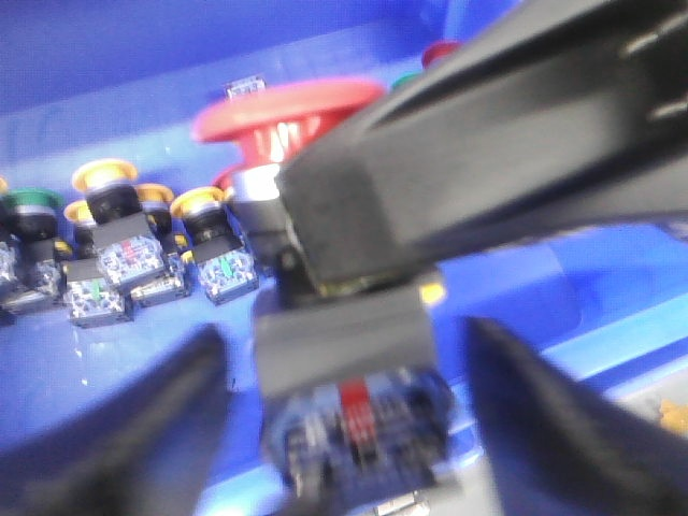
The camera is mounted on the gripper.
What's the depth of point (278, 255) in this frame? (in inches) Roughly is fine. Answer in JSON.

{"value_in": 4}

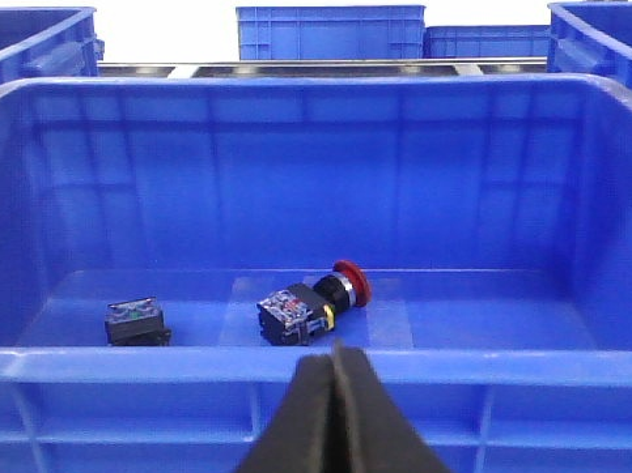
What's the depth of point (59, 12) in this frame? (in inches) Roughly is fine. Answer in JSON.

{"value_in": 30}

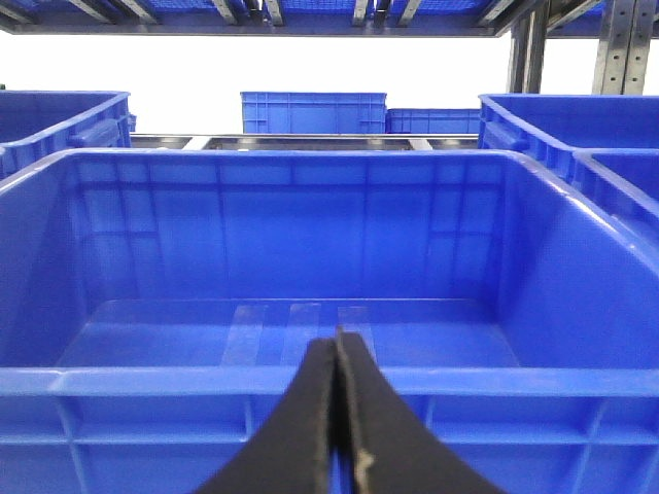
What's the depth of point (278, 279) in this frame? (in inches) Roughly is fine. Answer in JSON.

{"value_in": 21}

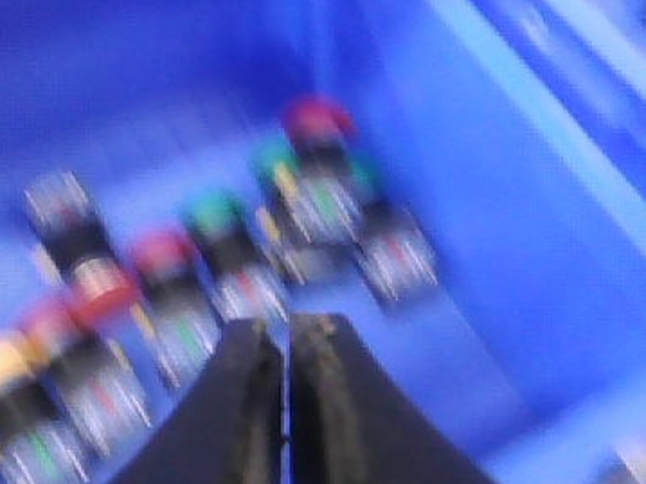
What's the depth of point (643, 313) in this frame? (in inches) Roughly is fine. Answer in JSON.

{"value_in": 14}

